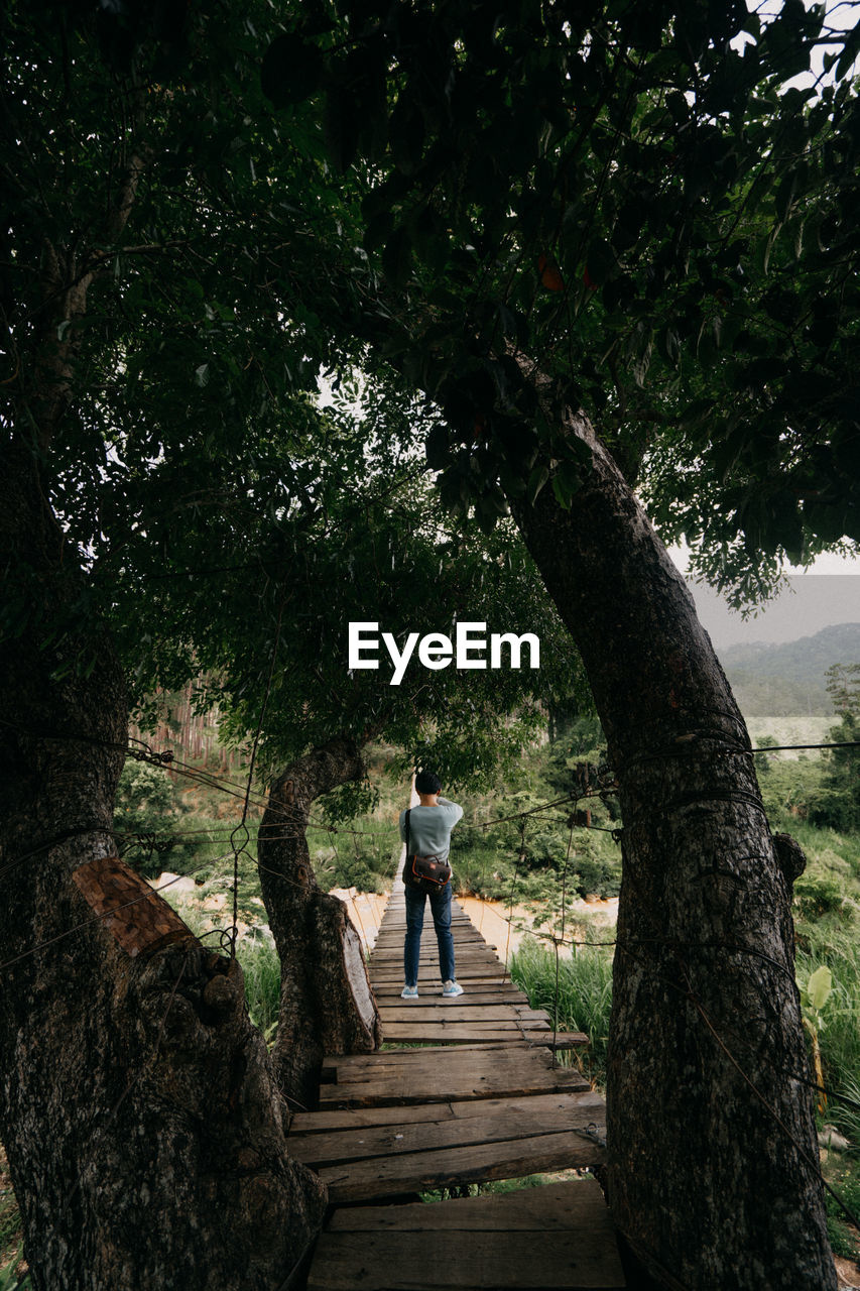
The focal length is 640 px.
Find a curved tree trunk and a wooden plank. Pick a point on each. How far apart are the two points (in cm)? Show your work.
Curved tree trunk: pixel (312, 931), depth ≈ 397.0 cm
Wooden plank: pixel (442, 1134), depth ≈ 286.1 cm
Difference across the image ≈ 88.3 cm
Depth difference = 397.0 - 286.1 = 110.9 cm
Distance = √(difference across the image² + depth difference²) = √(88.3² + 110.9²) = 141.8 cm
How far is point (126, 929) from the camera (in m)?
2.228
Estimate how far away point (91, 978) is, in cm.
219.4
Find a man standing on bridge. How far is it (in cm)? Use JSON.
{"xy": [434, 846], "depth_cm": 448.9}
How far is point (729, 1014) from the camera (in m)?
1.960
